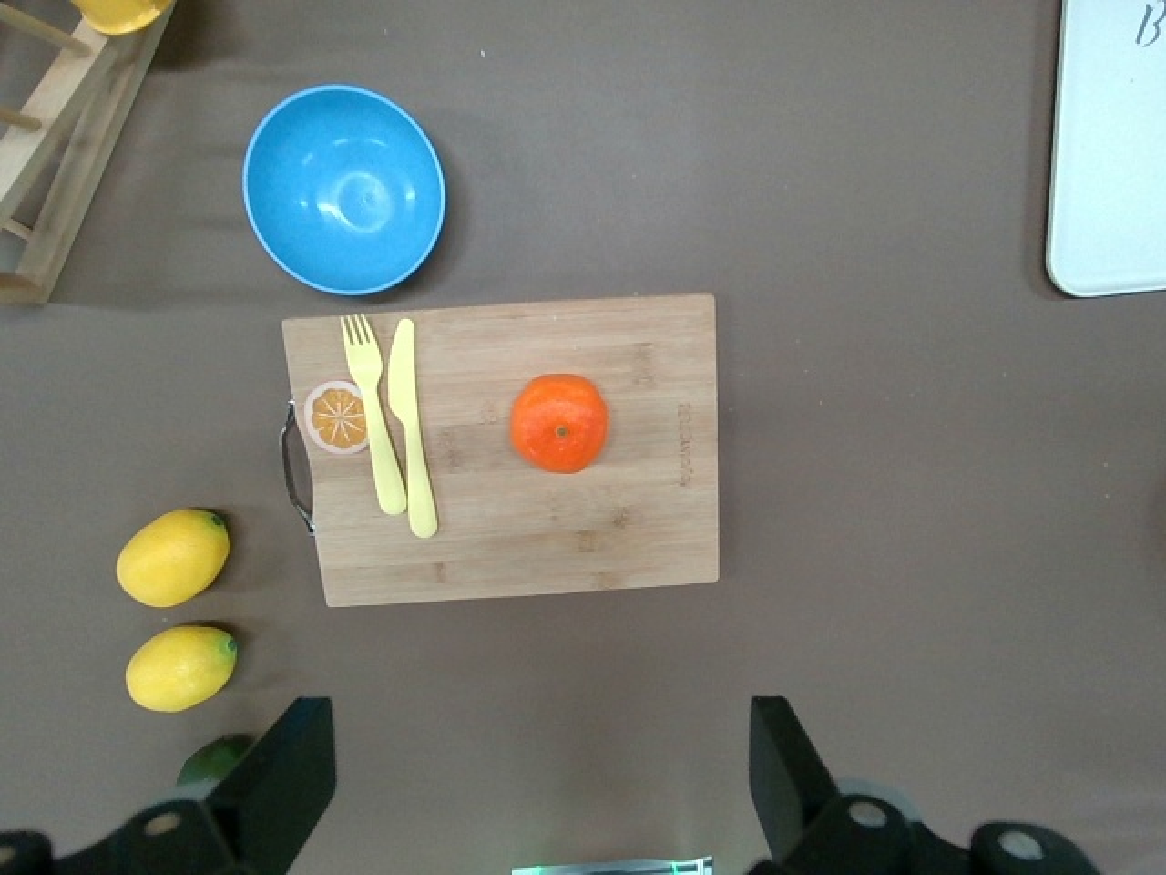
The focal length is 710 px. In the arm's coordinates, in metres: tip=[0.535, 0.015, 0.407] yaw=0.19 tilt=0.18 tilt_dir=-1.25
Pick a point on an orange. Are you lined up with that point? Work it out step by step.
Orange: at (560, 409)
Where the gripper would land: (561, 404)
Error right in the image ≈ -0.001 m
Error up in the image ≈ -0.004 m
Image right, in the arm's axes = (cos(yaw), sin(yaw)) = (cos(0.19), sin(0.19)) = (0.982, 0.189)
Image up, in the arm's axes = (-sin(yaw), cos(yaw)) = (-0.189, 0.982)
Move = error right × image right + error up × image up = -0.001 × (0.982, 0.189) + (-0.004) × (-0.189, 0.982) = (0.000, -0.004) m
Target = tip + move = (0.535, 0.015) + (0.000, -0.004) = (0.535, 0.011) m
Distance to move = √(0.000² + (-0.004)²) = 0.004 m
Lined up (within 0.02 m)? 0.004 < 0.02, so yes
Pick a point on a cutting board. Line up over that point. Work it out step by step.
Cutting board: at (625, 524)
Where the gripper would land: (561, 404)
Error right in the image ≈ 0.048 m
Error up in the image ≈ -0.113 m
Image right, in the arm's axes = (cos(yaw), sin(yaw)) = (cos(0.19), sin(0.19)) = (0.982, 0.189)
Image up, in the arm's axes = (-sin(yaw), cos(yaw)) = (-0.189, 0.982)
Move = error right × image right + error up × image up = 0.048 × (0.982, 0.189) + (-0.113) × (-0.189, 0.982) = (0.068, -0.102) m
Target = tip + move = (0.535, 0.015) + (0.068, -0.102) = (0.603, -0.087) m
Distance to move = √(0.068² + (-0.102)²) = 0.123 m
Lined up to begin with (within 0.02 m)? 0.123 ≥ 0.02, so no
